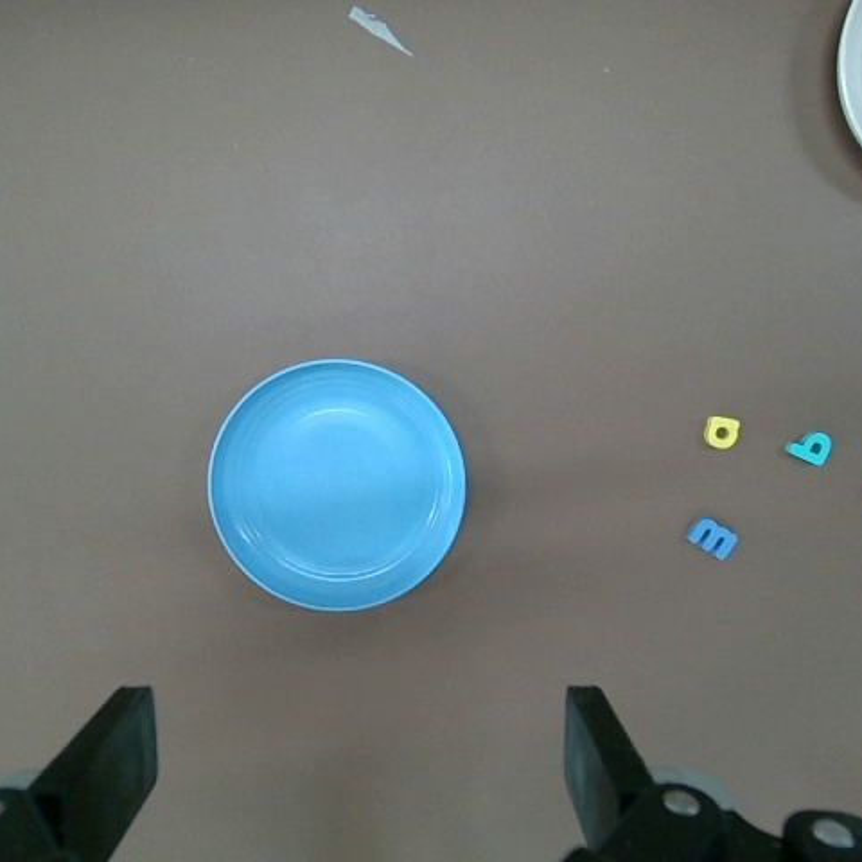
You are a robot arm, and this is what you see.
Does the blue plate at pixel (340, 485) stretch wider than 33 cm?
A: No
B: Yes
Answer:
A: No
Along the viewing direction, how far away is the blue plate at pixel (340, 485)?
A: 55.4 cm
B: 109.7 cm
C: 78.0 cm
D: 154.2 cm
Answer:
A: 55.4 cm
